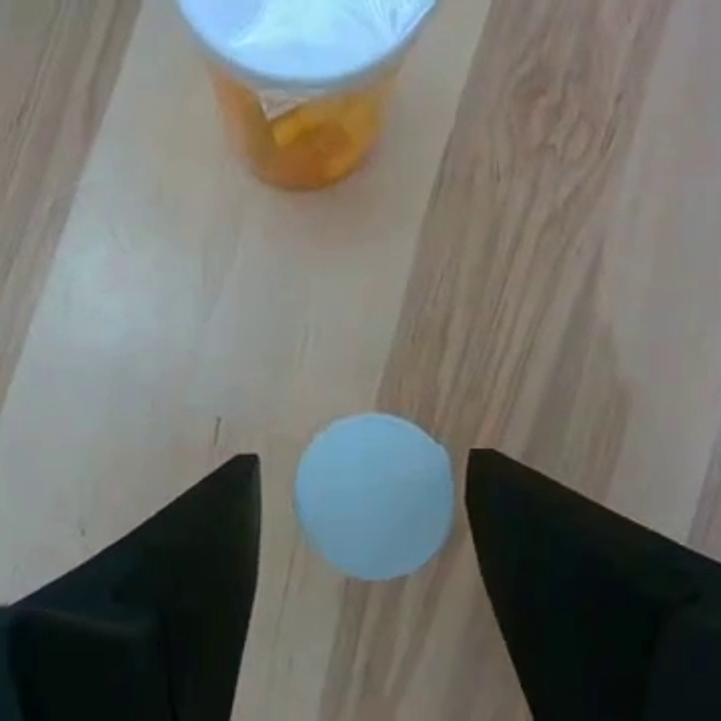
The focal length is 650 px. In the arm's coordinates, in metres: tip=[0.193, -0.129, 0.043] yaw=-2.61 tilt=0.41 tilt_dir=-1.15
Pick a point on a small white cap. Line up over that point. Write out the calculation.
Small white cap: at (371, 483)
Going straight down, the gripper lands at: (360, 480)
Offset right in the picture ≈ 0.001 m
Offset up in the picture ≈ 0.001 m
Picture right, in the arm's axes = (cos(yaw), sin(yaw)) = (cos(-2.61), sin(-2.61)) = (-0.862, -0.507)
Picture up, in the arm's axes = (-sin(yaw), cos(yaw)) = (0.507, -0.862)
Move = offset right · picture right + offset up · picture up = 0.001 · (-0.862, -0.507) + 0.001 · (0.507, -0.862) = (0.000, -0.001) m
Goal = tip + move = (0.193, -0.129) + (0.000, -0.001) = (0.193, -0.130) m
Length of the move = √(0.000² + (-0.001)²) = 0.001 m
Lined up already (within 0.02 m)? 0.001 < 0.02, so yes
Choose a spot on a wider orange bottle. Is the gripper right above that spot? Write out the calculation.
Wider orange bottle: at (301, 53)
Going straight down, the gripper lands at: (360, 480)
Offset right in the picture ≈ -0.011 m
Offset up in the picture ≈ 0.068 m
Picture right, in the arm's axes = (cos(yaw), sin(yaw)) = (cos(-2.61), sin(-2.61)) = (-0.862, -0.507)
Picture up, in the arm's axes = (-sin(yaw), cos(yaw)) = (0.507, -0.862)
Move = offset right · picture right + offset up · picture up = -0.011 · (-0.862, -0.507) + 0.068 · (0.507, -0.862) = (0.044, -0.053) m
Goal = tip + move = (0.193, -0.129) + (0.044, -0.053) = (0.237, -0.182) m
Length of the move = √(0.044² + (-0.053)²) = 0.069 m
Lined up (within 0.02 m)? 0.069 ≥ 0.02, so no
